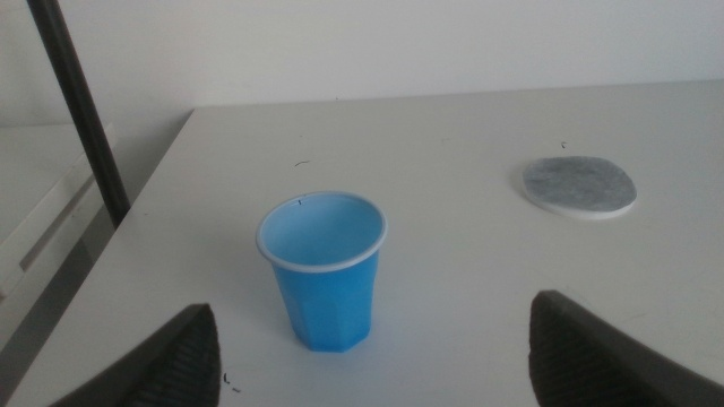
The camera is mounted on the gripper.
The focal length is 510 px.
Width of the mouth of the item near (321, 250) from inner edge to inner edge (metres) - 0.065 m
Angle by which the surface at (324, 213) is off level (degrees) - 89°
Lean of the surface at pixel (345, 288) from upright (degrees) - 8°
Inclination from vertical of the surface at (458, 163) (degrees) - 90°
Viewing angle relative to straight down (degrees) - 56°
